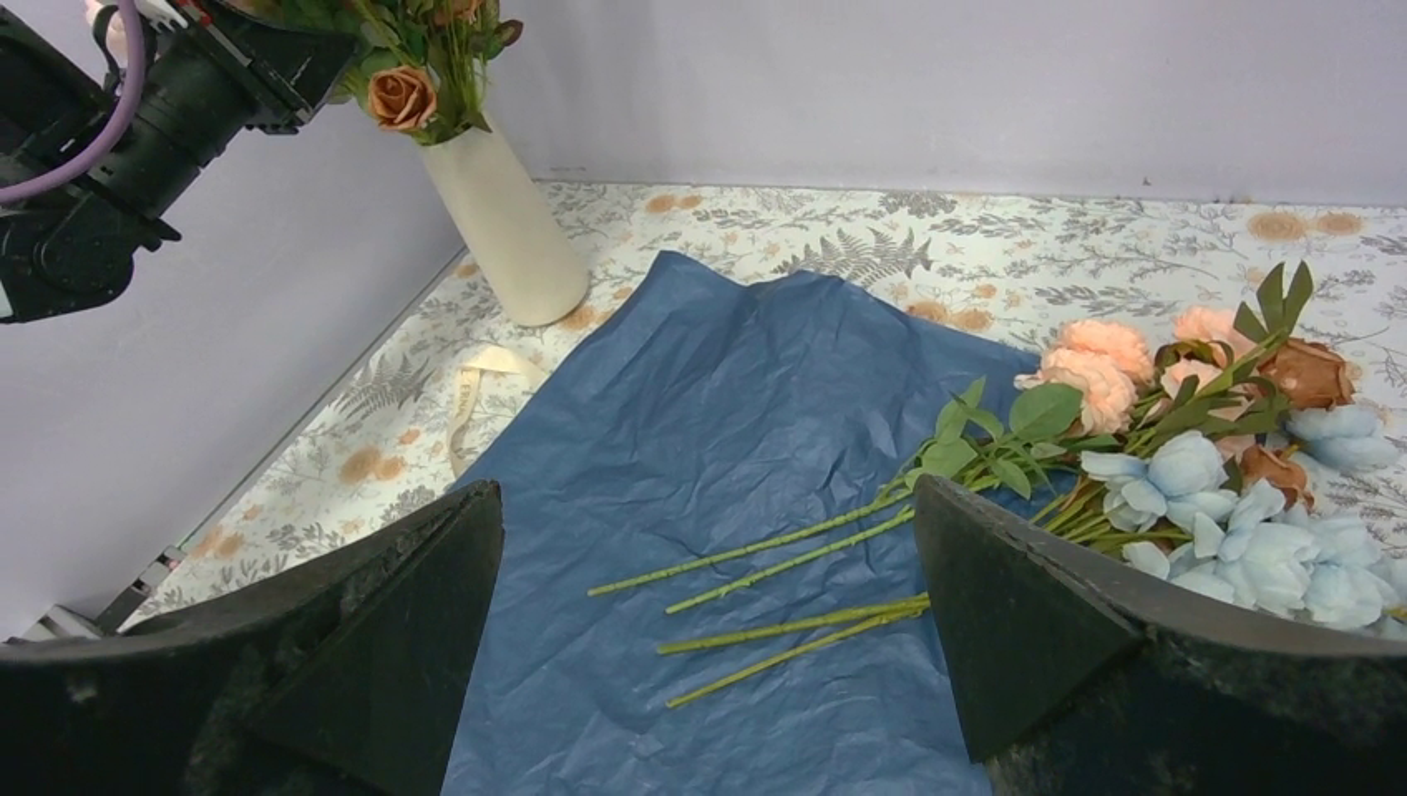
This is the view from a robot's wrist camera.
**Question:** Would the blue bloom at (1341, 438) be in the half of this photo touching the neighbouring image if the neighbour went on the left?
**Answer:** no

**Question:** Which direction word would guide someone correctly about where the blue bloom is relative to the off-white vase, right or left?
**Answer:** right

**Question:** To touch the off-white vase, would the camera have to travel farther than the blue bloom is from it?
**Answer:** yes

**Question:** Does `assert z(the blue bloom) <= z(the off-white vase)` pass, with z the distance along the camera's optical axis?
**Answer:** yes

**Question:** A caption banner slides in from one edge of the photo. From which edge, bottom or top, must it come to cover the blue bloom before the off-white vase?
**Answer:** bottom

